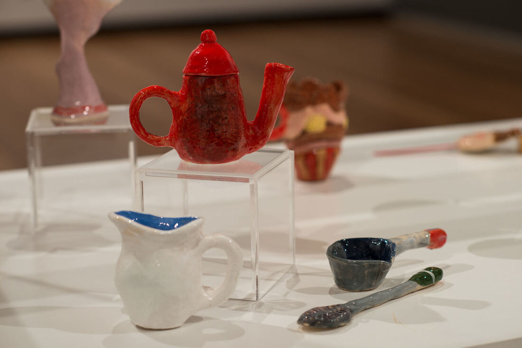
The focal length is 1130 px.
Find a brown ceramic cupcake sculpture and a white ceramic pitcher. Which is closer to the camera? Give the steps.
Brown ceramic cupcake sculpture: pixel (313, 125), depth ≈ 164.8 cm
White ceramic pitcher: pixel (168, 268), depth ≈ 114.6 cm
Compare the depths: 114.6 < 164.8
Closer: white ceramic pitcher
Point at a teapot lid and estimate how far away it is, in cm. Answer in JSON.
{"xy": [209, 58], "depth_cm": 123.0}
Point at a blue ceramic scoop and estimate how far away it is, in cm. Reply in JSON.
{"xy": [374, 256], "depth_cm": 128.4}
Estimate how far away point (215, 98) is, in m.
1.247
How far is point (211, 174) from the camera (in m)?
1.261
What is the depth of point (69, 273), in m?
1.361
